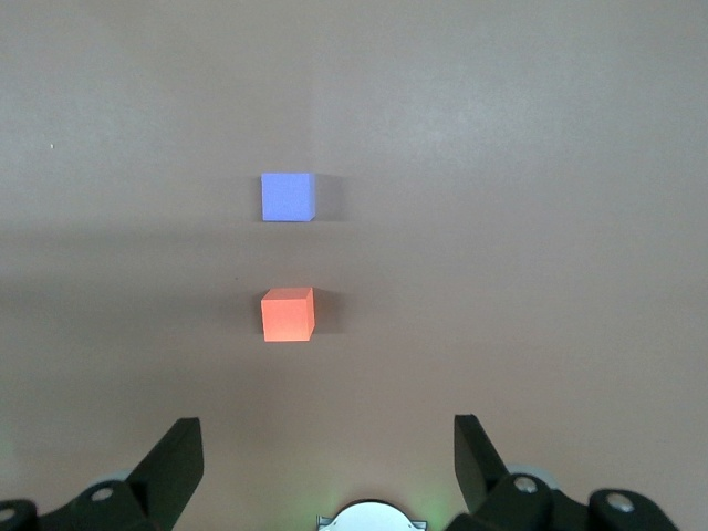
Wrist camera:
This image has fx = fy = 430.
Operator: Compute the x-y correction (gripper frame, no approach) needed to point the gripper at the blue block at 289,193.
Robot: Left 7.0 cm / up 10.9 cm.
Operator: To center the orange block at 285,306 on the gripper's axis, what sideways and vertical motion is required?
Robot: Left 8.1 cm / down 4.2 cm.
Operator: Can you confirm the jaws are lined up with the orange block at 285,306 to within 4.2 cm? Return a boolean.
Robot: False
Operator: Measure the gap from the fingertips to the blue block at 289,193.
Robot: 41.1 cm.
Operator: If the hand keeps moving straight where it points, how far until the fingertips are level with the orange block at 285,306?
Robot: 41.3 cm.
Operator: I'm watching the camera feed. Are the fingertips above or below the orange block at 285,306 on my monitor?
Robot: Below.
